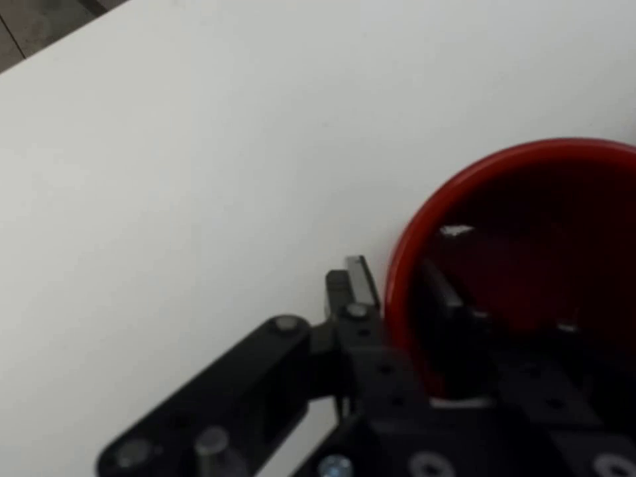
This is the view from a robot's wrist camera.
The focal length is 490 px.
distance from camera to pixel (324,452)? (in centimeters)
8.8 cm
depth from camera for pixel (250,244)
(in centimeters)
21.5 cm
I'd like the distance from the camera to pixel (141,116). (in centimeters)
21.9 cm
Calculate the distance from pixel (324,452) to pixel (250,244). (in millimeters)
136 mm
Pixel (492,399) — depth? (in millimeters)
105 mm
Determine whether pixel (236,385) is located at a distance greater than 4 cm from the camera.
yes
